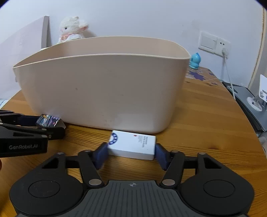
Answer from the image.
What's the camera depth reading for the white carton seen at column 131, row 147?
Approx. 140 mm
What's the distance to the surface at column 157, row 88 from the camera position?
Approx. 119 mm
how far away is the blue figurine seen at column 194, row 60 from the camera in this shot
Approx. 434 mm
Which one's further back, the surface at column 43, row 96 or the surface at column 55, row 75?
The surface at column 43, row 96
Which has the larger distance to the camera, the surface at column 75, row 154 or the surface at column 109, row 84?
The surface at column 75, row 154
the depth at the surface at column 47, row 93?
Approx. 139 mm
